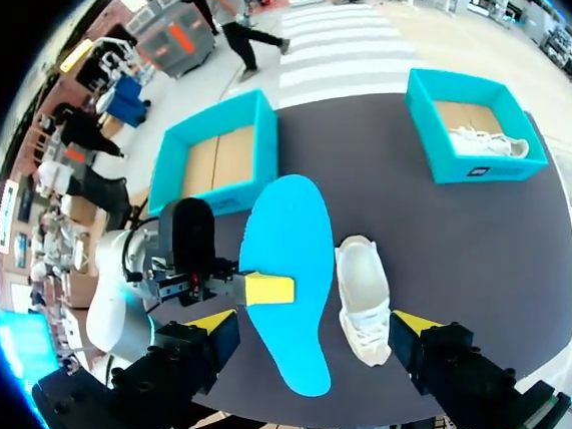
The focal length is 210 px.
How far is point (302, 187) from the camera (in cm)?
17.9
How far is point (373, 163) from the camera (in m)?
0.503
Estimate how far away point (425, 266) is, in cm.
44.2
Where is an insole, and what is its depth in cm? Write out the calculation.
Pixel: (286, 262)
Opposite edges: (246, 284), (331, 286)
Apparent size = √((331 − 246)² + (286 − 284)²) = 85 px
Physical size ≈ 7.0 cm
Distance = focal length × physical size ÷ apparent size = 210 × 7.0 ÷ 85 = 17.3 cm
